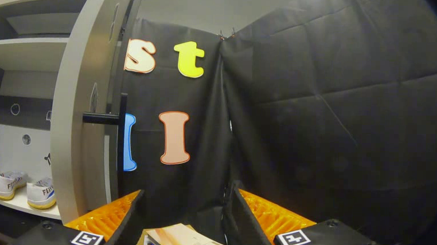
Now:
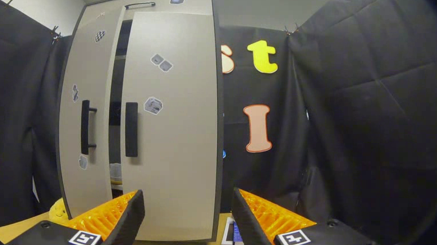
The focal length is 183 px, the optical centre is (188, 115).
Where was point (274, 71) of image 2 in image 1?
[200, 76]
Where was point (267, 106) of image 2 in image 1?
[186, 114]
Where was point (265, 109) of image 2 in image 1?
[184, 117]
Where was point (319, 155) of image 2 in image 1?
[244, 169]
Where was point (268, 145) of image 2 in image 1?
[185, 157]
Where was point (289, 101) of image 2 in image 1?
[212, 110]
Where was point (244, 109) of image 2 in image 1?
[159, 116]
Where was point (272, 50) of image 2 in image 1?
[201, 53]
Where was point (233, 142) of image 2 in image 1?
[145, 152]
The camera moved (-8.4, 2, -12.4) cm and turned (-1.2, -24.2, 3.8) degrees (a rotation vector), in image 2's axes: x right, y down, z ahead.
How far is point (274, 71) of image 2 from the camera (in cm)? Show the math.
Match in image 1: (200, 76)
Lens distortion: too large to triangulate
Estimated depth ≈ 110.8 cm
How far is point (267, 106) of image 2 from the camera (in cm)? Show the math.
Match in image 1: (186, 114)
Lens distortion: too large to triangulate
Estimated depth ≈ 107.6 cm
